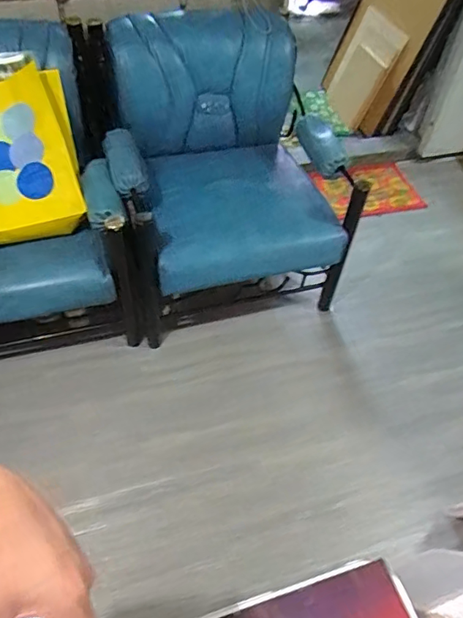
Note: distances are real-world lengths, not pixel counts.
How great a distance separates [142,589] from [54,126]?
1297mm

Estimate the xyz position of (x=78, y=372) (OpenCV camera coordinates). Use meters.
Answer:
(-0.507, 0.208, 1.625)

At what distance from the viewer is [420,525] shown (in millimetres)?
1419

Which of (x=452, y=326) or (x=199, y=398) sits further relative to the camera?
(x=452, y=326)

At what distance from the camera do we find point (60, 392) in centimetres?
157.9

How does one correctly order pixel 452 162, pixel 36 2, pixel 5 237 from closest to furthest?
pixel 5 237 < pixel 36 2 < pixel 452 162

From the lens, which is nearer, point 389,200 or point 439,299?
point 439,299

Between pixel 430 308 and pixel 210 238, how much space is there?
97.0cm

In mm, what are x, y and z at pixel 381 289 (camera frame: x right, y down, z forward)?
(597, -79, 1977)

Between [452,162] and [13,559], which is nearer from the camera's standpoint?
[13,559]

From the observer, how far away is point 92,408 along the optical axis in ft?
5.097

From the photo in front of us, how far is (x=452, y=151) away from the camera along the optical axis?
8.616 feet

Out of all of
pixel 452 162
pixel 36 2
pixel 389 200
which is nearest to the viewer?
pixel 36 2

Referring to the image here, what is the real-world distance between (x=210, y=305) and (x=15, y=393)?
694 millimetres

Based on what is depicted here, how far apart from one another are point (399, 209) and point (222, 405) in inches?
53.50

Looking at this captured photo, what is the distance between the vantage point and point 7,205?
4.690 feet

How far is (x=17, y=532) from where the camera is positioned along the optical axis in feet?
1.107

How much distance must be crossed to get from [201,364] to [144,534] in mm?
553

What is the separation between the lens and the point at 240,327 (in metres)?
1.799

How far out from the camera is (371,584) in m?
0.703

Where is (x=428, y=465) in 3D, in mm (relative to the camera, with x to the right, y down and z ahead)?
(589, 467, 1505)

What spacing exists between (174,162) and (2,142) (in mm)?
528

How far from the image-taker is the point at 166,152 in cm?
172.6
